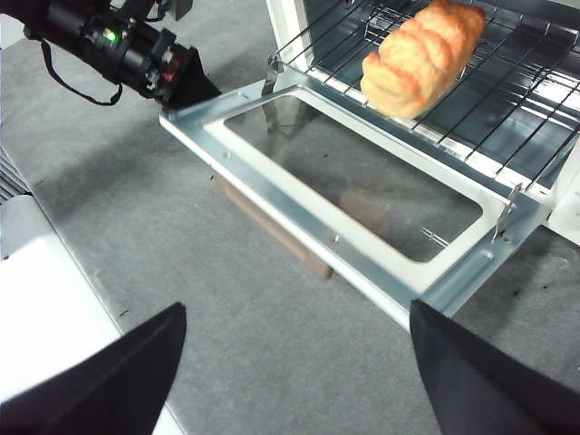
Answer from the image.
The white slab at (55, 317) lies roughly 358 millimeters from the fingertips.
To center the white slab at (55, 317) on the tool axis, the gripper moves 229 millimeters left and 159 millimeters down.
